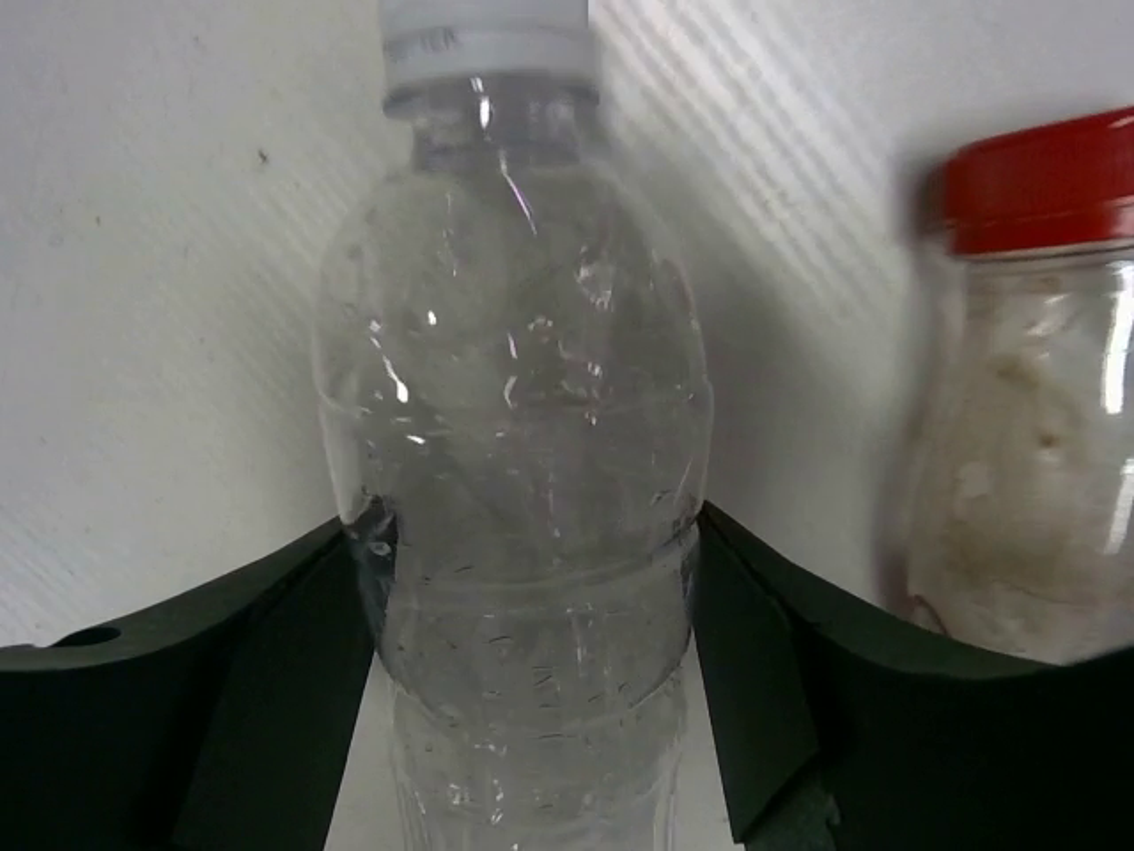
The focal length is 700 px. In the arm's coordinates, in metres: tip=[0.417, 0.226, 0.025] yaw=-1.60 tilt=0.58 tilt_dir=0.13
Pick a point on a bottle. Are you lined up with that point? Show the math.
Bottle: at (518, 403)
Spot straight below the gripper: (538, 513)
Gap right in the image ≈ -0.001 m
Gap up in the image ≈ 0.030 m
Image right, in the arm's axes = (cos(yaw), sin(yaw)) = (cos(-1.60), sin(-1.60)) = (-0.029, -1.000)
Image up, in the arm's axes = (-sin(yaw), cos(yaw)) = (1.000, -0.029)
Move = gap right × image right + gap up × image up = -0.001 × (-0.029, -1.000) + 0.030 × (1.000, -0.029) = (0.030, 0.000) m
Target = tip + move = (0.417, 0.226) + (0.030, 0.000) = (0.447, 0.226) m
Length of the move = √(0.030² + 0.000²) = 0.030 m
Lined up (within 0.02 m)? 0.030 ≥ 0.02, so no
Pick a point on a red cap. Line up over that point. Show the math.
Red cap: at (1046, 187)
Spot straight below the gripper: (538, 513)
Gap right in the image ≈ 0.076 m
Gap up in the image ≈ 0.066 m
Image right, in the arm's axes = (cos(yaw), sin(yaw)) = (cos(-1.60), sin(-1.60)) = (-0.029, -1.000)
Image up, in the arm's axes = (-sin(yaw), cos(yaw)) = (1.000, -0.029)
Move = gap right × image right + gap up × image up = 0.076 × (-0.029, -1.000) + 0.066 × (1.000, -0.029) = (0.064, -0.078) m
Target = tip + move = (0.417, 0.226) + (0.064, -0.078) = (0.481, 0.148) m
Length of the move = √(0.064² + (-0.078)²) = 0.101 m
Lined up already (within 0.02 m)? 0.101 ≥ 0.02, so no
